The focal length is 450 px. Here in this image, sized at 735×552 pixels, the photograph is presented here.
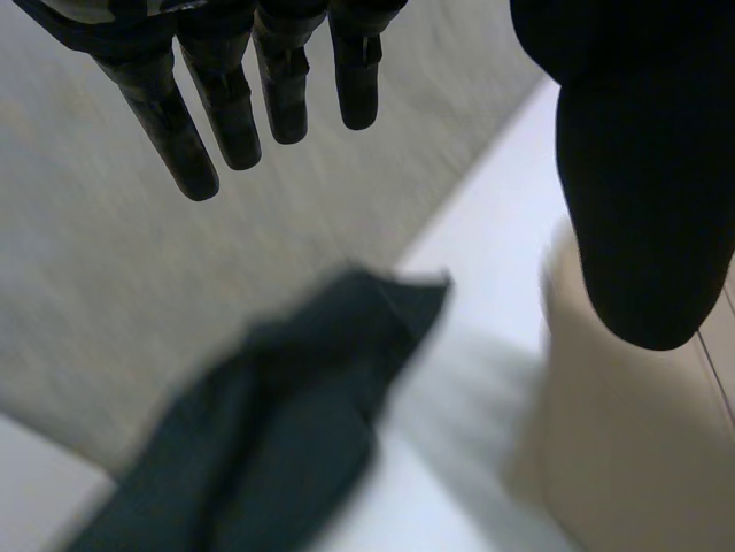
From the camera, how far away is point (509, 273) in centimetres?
38.9

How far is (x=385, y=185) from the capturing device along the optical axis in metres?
0.580

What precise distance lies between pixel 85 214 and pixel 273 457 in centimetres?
36.1

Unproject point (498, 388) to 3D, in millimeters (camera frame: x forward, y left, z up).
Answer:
(301, -87, -72)

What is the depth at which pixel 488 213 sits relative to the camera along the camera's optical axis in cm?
51.8

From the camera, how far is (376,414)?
34.3 cm

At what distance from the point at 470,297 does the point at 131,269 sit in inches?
14.92

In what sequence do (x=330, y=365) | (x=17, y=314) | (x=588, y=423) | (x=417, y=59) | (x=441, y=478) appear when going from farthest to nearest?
(x=417, y=59) → (x=17, y=314) → (x=330, y=365) → (x=441, y=478) → (x=588, y=423)

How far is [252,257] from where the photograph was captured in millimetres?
546

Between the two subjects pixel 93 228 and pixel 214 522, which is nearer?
pixel 214 522

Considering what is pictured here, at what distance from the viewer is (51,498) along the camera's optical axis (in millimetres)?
478

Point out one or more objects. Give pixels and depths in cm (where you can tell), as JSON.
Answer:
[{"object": "grey concrete wall", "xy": [105, 299], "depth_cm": 51.0}, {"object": "crumpled dark green-black cloth", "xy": [276, 424], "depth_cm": 33.2}, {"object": "white tabletop", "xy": [482, 263], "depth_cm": 44.1}, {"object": "tan woven fabric garment", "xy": [620, 449]}]

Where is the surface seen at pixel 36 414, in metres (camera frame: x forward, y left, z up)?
(0.504, 0.375, -0.152)

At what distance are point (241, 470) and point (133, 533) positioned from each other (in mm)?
77

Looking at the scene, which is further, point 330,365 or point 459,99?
point 459,99

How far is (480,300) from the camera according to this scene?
39.6 centimetres

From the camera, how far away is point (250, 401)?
1.103 feet

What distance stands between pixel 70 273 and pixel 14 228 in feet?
0.232
